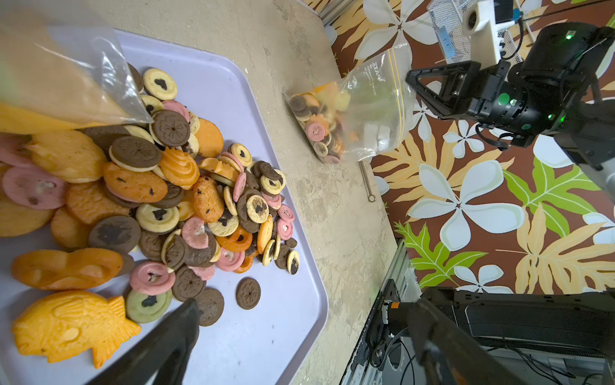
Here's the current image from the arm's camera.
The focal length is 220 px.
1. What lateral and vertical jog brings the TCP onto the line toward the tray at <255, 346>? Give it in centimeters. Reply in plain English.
The planar move that aligns the end effector with the tray is 5.6 cm to the left and 16.2 cm down.
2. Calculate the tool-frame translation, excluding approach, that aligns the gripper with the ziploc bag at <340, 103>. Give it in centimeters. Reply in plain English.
In the gripper's own frame, pointing the fingers straight at the ziploc bag at <340, 103> calls for a shift of 5.9 cm to the right and 4.6 cm up.
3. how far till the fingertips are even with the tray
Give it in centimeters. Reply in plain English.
Looking down the gripper's axis, the fingertips are behind the tray by 7.6 cm.
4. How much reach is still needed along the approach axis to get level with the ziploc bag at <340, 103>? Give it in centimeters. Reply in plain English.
The approach depth from the fingertips to the ziploc bag at <340, 103> is about 32.7 cm.
